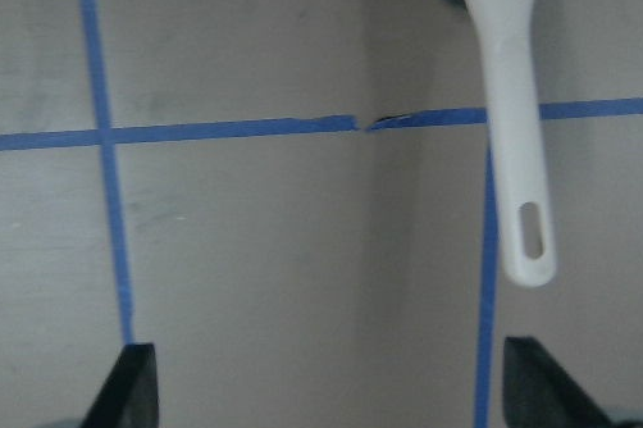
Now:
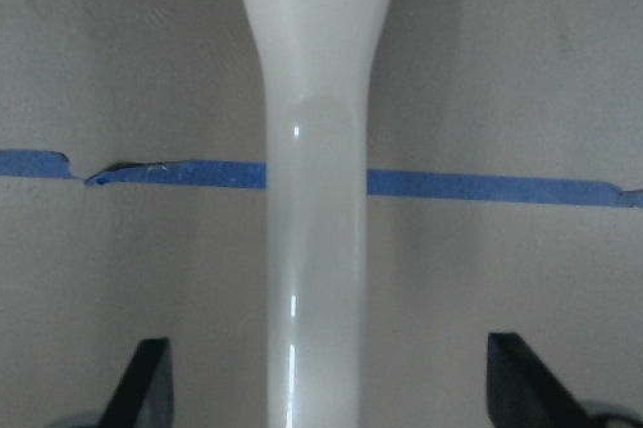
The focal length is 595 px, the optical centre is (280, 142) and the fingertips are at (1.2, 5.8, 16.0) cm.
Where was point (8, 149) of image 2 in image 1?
[324, 116]
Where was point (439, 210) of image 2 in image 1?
[569, 126]
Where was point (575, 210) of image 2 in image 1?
out of view
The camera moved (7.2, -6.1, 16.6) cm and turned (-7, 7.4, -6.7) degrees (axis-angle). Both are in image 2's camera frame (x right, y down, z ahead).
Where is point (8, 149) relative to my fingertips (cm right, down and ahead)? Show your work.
Match in image 1: (324, 116)
Lens distortion: small
With the camera's turn undone = (324, 116) rotated by (7, -7.4, 6.7) degrees = (254, 43)
Disparity in x = 254 - 8 = 246 px
Pixels from centre = 254 - 280 = -26 px
Depth = (focal length * move right - pixels from centre * move ahead) / disparity = (595 * 7.2 - (-26) * 16.6) / 246 = (4284 - (-431.6)) / 246 = 4715.6 / 246 = 19.2 cm
Right of the camera = (x - centre x) * depth / focal length = (8 - 280) * 19.2 / 595 = -8.8 cm
Down from the camera = (y - centre y) * depth / focal length = (149 - 142) * 19.2 / 595 = 0.2 cm
Offset = (right, down, depth) - fingertips = (-8.8, 0.2, 19.2) - (1.2, 5.8, 16.0) = (-10.0, -5.6, 3.2) cm
Would closing now pinch that exact spot? no
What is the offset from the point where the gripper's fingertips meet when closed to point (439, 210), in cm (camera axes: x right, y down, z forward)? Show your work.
Match in image 1: (569, 126)
Lens distortion: small
With the camera's turn undone = (569, 126) rotated by (7, -7.4, 6.7) degrees = (485, 84)
Disparity in y = 84 - 210 = -126 px
Pixels from centre = 84 - 142 = -58 px
Depth = (focal length * move down - pixels from centre * move ahead) / disparity = (595 * (-6.1) - (-58) * 16.6) / (-126) = (-3629.5 - (-962.8)) / (-126) = -2666.7 / (-126) = 21.2 cm
Right of the camera = (x - centre x) * depth / focal length = (439 - 280) * 21.2 / 595 = 5.7 cm
Down from the camera = (y - centre y) * depth / focal length = (210 - 142) * 21.2 / 595 = 2.4 cm
Offset = (right, down, depth) - fingertips = (5.7, 2.4, 21.2) - (1.2, 5.8, 16.0) = (4.5, -3.4, 5.2) cm
Would closing now pinch that exact spot? no
